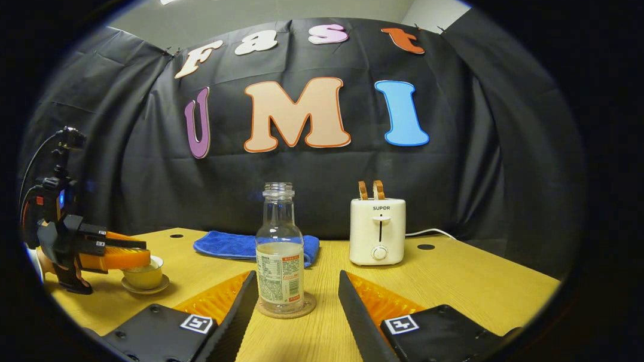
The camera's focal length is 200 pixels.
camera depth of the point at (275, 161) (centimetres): 56.3
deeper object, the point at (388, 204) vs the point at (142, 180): point at (142, 180)
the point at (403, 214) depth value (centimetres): 32.8
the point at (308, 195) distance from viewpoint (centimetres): 55.2
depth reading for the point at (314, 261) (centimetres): 38.0
